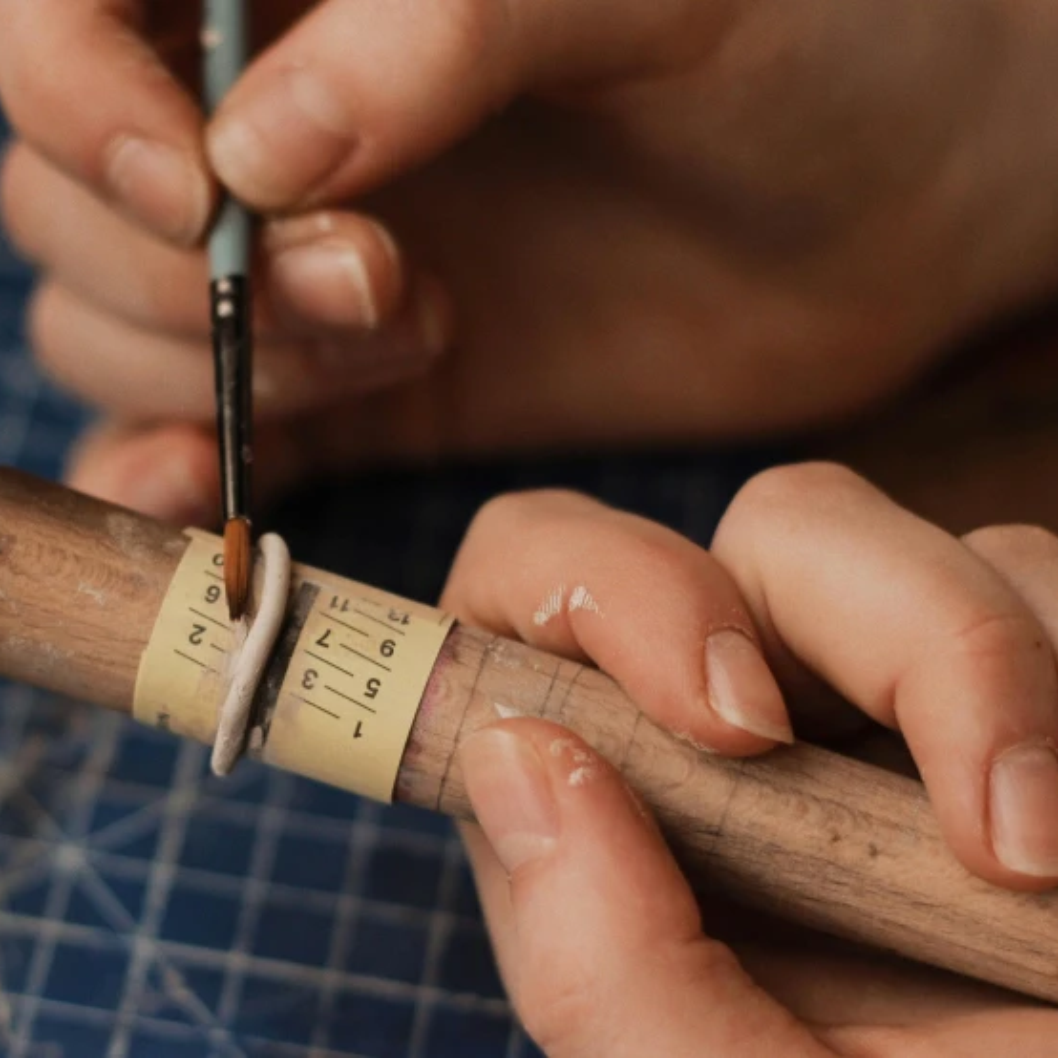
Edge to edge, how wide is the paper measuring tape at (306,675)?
I'd say 1.0 inches.
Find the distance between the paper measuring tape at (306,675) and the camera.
Depth: 7.8 inches.
